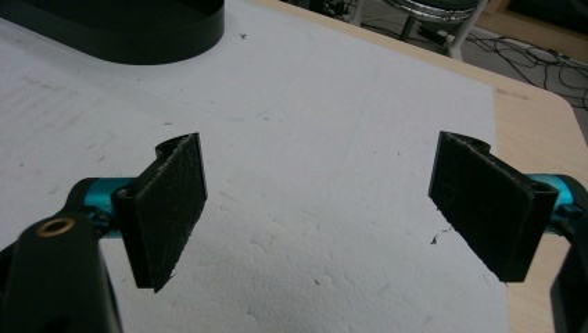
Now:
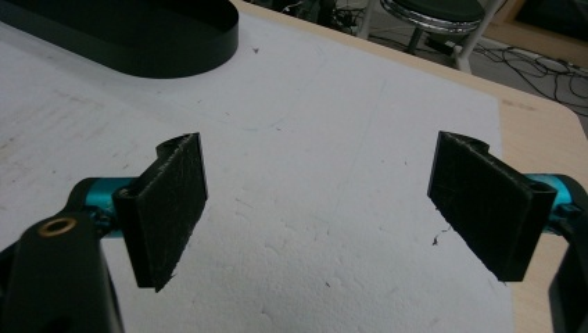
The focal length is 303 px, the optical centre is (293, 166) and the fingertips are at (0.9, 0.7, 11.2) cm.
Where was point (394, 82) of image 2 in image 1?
[387, 70]
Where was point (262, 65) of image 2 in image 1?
[250, 52]
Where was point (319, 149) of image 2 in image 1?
[309, 139]
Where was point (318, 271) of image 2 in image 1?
[307, 268]
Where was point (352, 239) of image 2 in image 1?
[343, 234]
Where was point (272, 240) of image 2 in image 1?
[259, 236]
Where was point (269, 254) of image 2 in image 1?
[255, 251]
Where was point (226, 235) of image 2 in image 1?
[210, 231]
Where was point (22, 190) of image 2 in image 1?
out of view
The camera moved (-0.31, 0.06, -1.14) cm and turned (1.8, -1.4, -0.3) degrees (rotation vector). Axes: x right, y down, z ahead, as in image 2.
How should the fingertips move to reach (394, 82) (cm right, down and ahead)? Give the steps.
In image 1: (387, 70)
Lens distortion: small
Corrected for the turn = (387, 70) rotated by (-1.8, 1.4, 0.3) degrees = (395, 80)
Shift in y = 80 − 82 = -2 px, too small to triangulate
Estimated depth ≈ 33.5 cm
Right of the camera = (x − centre x) × depth ÷ focal length = (394 − 293) × 33.5 ÷ 303 = 11.2 cm
Down from the camera = (y − centre y) × depth ÷ focal length = (82 − 166) × 33.5 ÷ 303 = -9.3 cm
Offset = (right, down, depth) − fingertips = (11.2, -9.3, 33.5) − (0.9, 0.7, 11.2) = (10.3, -10.0, 22.3) cm
Would closing now pinch that exact spot? no
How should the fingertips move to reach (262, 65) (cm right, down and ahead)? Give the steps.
In image 1: (250, 52)
Lens distortion: small
Corrected for the turn = (250, 52) rotated by (-1.8, 1.4, 0.3) degrees = (259, 63)
Shift in x = 259 − 262 = -3 px, too small to triangulate
Estimated depth ≈ 32.4 cm
Right of the camera = (x − centre x) × depth ÷ focal length = (262 − 293) × 32.4 ÷ 303 = -3.3 cm
Down from the camera = (y − centre y) × depth ÷ focal length = (65 − 166) × 32.4 ÷ 303 = -10.8 cm
Offset = (right, down, depth) − fingertips = (-3.3, -10.8, 32.4) − (0.9, 0.7, 11.2) = (-4.2, -11.5, 21.2) cm
Would closing now pinch that exact spot? no
